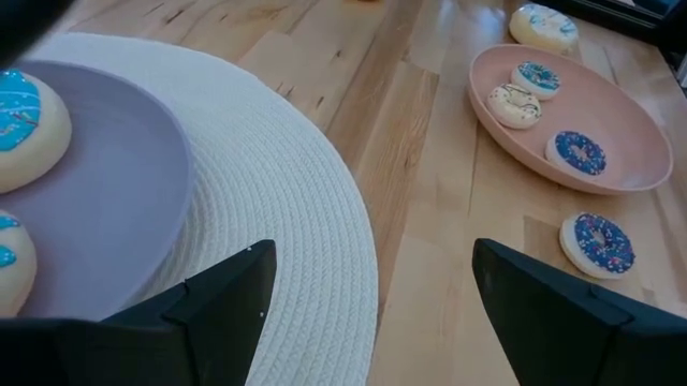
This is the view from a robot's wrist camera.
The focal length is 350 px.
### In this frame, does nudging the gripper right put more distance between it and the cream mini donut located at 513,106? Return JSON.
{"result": false}

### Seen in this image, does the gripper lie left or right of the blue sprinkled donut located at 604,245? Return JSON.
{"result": "left"}

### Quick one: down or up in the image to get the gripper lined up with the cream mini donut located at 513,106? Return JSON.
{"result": "up"}

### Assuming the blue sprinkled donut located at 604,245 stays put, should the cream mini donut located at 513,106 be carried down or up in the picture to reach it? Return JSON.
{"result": "down"}

